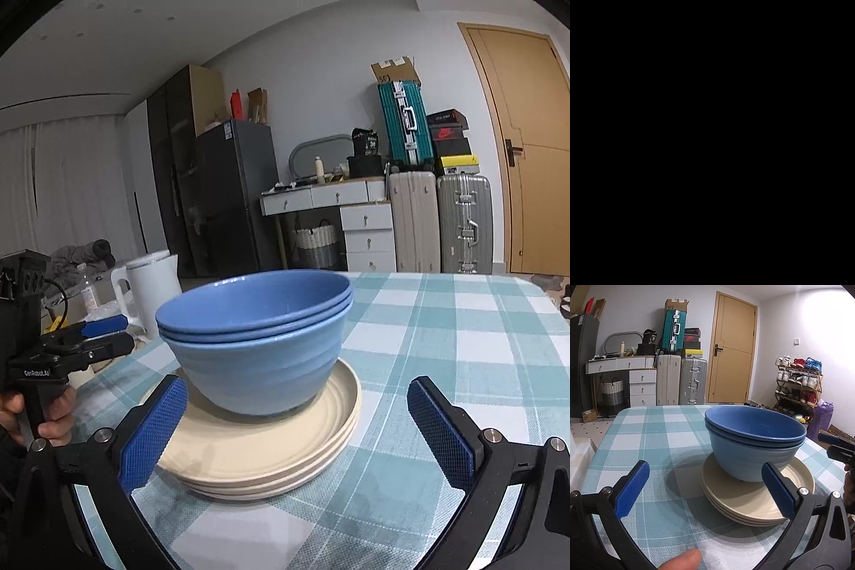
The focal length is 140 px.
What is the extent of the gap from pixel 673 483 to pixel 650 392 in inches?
73.01

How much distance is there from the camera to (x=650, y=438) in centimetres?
39.6

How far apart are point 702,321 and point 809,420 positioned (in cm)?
266.9

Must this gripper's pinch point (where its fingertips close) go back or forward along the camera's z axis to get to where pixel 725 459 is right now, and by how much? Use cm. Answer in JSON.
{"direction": "forward", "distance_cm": 7.6}

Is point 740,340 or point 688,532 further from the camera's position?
point 740,340

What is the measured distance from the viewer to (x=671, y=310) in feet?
4.826

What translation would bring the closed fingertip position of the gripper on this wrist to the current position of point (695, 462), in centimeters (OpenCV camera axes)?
(-3.4, 5.9, 19.9)

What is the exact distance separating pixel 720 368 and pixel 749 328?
4.486 feet

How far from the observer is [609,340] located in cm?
139.3

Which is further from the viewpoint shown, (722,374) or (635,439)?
(722,374)

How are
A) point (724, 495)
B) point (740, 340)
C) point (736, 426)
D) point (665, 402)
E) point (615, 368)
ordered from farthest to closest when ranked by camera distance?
point (740, 340), point (665, 402), point (615, 368), point (736, 426), point (724, 495)

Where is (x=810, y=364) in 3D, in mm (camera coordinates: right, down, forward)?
(1511, -921, 1471)

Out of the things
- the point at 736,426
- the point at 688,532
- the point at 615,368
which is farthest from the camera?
the point at 615,368

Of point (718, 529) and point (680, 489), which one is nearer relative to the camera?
point (718, 529)

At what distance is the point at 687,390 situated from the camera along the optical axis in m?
2.007

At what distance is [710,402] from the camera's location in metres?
2.957

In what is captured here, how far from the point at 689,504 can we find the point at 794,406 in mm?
2316

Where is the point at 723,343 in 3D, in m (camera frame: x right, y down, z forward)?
(0.263, -1.790, 2.479)

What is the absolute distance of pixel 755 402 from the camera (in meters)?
3.169

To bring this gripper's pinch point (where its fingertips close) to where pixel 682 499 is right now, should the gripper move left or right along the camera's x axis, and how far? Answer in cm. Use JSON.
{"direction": "left", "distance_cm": 4.6}

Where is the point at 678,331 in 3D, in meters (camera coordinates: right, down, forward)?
(-0.513, -1.499, 1.664)

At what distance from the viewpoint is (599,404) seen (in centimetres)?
166.2

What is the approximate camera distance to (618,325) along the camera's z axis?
4.495ft

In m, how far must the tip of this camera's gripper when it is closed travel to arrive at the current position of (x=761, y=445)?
0.079

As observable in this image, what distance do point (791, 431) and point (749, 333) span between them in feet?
10.905

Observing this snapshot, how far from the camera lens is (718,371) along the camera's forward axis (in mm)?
2712

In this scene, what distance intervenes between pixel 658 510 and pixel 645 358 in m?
1.954
